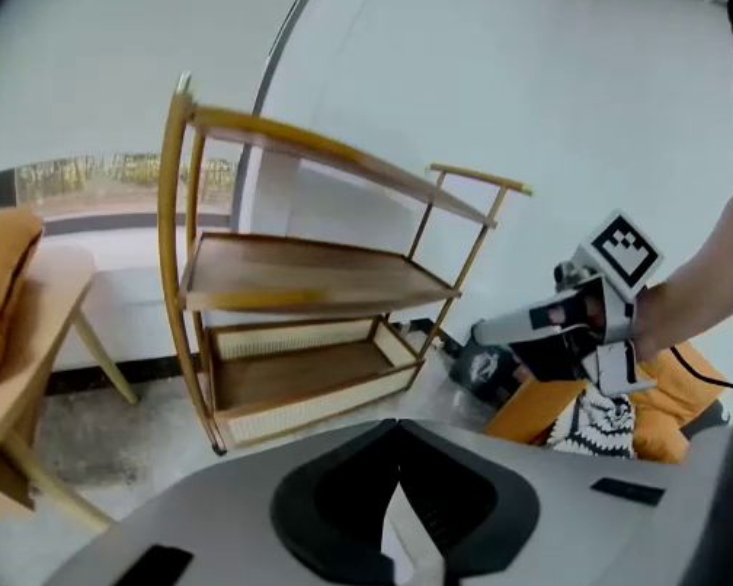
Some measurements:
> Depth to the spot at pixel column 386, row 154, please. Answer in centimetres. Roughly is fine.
Approximately 62 cm.
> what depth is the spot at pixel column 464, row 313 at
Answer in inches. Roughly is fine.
43 in or so.
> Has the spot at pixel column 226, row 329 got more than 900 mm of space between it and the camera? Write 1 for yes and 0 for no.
0
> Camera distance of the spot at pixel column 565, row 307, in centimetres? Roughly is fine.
14 cm or so.
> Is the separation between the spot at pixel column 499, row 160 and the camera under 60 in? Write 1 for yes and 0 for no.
1
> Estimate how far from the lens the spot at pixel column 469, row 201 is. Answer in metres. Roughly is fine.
I'd estimate 0.88 m.
